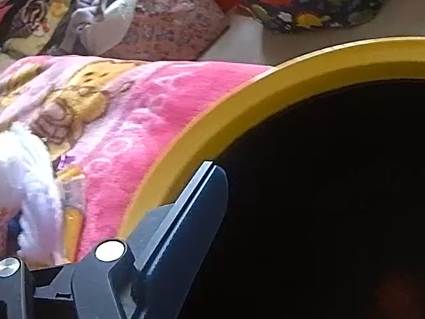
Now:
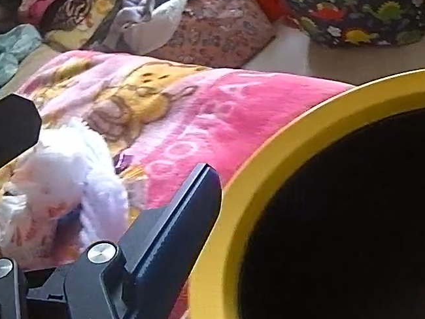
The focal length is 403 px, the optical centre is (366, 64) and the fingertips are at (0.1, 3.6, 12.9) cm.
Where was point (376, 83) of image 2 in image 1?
[303, 61]
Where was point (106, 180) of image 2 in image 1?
[36, 181]
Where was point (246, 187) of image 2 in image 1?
[163, 178]
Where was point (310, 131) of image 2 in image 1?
[230, 115]
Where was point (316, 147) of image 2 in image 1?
[238, 130]
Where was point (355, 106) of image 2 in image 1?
[278, 86]
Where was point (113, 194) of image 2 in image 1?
[43, 195]
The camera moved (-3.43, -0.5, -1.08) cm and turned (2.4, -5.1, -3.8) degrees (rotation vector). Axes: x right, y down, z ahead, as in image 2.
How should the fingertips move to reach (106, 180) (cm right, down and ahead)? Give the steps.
Match in image 1: (36, 181)
Lens distortion: too large to triangulate
Estimated depth: about 21.5 cm
Right of the camera: about -17.0 cm
Down from the camera: about 7.6 cm
Offset = (right, down, depth) - fingertips = (-17.0, 7.6, 21.5) - (0.1, 3.6, 12.9) = (-17.1, 4.0, 8.6) cm
Would the fingertips close on that exact spot? no
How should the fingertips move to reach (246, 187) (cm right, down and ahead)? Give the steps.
Match in image 1: (163, 178)
Lens distortion: too large to triangulate
Estimated depth: about 23.7 cm
Right of the camera: about -7.5 cm
Down from the camera: about 7.8 cm
Offset = (right, down, depth) - fingertips = (-7.5, 7.8, 23.7) - (0.1, 3.6, 12.9) = (-7.6, 4.2, 10.8) cm
Would the fingertips close on that exact spot? no
